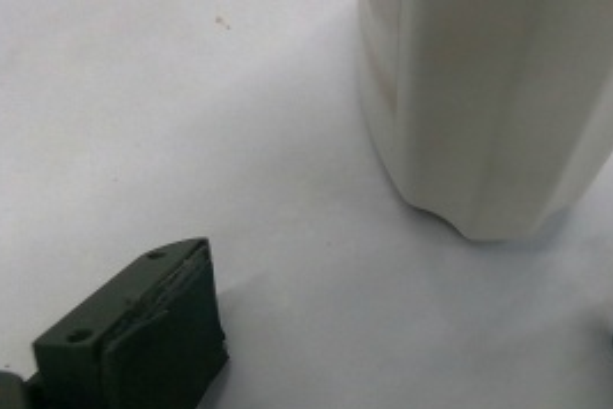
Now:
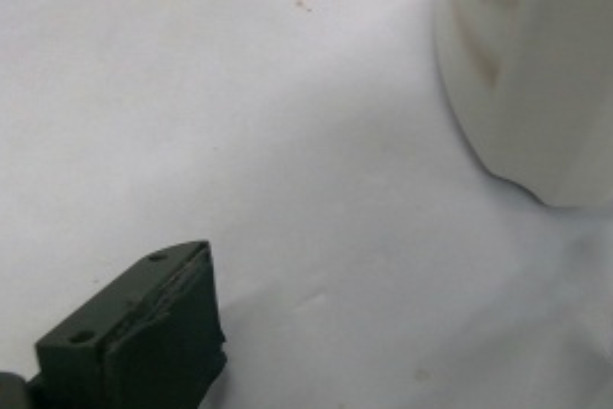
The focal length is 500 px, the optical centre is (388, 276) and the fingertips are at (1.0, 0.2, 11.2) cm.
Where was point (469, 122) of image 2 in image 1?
[384, 149]
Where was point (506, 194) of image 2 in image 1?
[426, 226]
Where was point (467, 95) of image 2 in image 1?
[378, 120]
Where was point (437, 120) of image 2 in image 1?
[355, 147]
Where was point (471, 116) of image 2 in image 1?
[384, 142]
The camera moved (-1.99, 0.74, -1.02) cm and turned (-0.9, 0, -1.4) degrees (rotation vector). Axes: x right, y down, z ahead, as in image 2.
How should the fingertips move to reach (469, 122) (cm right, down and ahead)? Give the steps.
Same point in image 1: (384, 149)
Lens distortion: small
With the camera's turn undone = (384, 149) rotated by (0.9, 0, 1.4) degrees = (387, 141)
Disparity in x = 387 - 469 = -82 px
Pixels from centre = 387 - 388 = -1 px
Depth = (focal length * move right - pixels from centre * move ahead) / disparity = (500 * (-1.99) - (-1) * (-1.02)) / (-82) = (-995 - 1.02) / (-82) = -996.02 / (-82) = 12.1 cm
Right of the camera = (x - centre x) * depth / focal length = (469 - 388) * 12.1 / 500 = 2.0 cm
Down from the camera = (y - centre y) * depth / focal length = (122 - 276) * 12.1 / 500 = -3.7 cm
From the fingertips = (right, down, depth) - fingertips = (2.0, -3.7, 12.1) - (1.0, 0.2, 11.2) = (1.0, -3.9, 0.9) cm
Would the fingertips close on that exact spot? no
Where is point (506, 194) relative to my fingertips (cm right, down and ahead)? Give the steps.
Same point in image 1: (426, 226)
Lens distortion: small
With the camera's turn undone = (426, 226) rotated by (0.9, 0, 1.4) degrees = (427, 219)
Disparity in x = 427 - 506 = -79 px
Pixels from centre = 427 - 388 = 39 px
Depth = (focal length * move right - pixels from centre * move ahead) / disparity = (500 * (-1.99) - 39 * (-1.02)) / (-79) = (-995 - (-39.78)) / (-79) = -955.22 / (-79) = 12.1 cm
Right of the camera = (x - centre x) * depth / focal length = (506 - 388) * 12.1 / 500 = 2.9 cm
Down from the camera = (y - centre y) * depth / focal length = (194 - 276) * 12.1 / 500 = -2.0 cm
From the fingertips = (right, down, depth) - fingertips = (2.9, -2.0, 12.1) - (1.0, 0.2, 11.2) = (1.9, -2.2, 0.9) cm
Would the fingertips close on that exact spot? no
